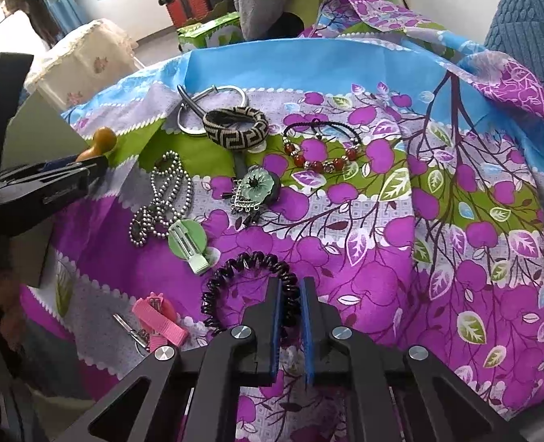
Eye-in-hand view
Of the two, pixel [344, 384] and pixel [274, 153], the one nearest the camera is pixel [344, 384].
Seen from the camera, pixel [308, 16] lies further off than pixel [223, 91] by about 16.6 cm.
Relative to the camera, pixel [241, 185] sits at a depth of 15.3 cm.
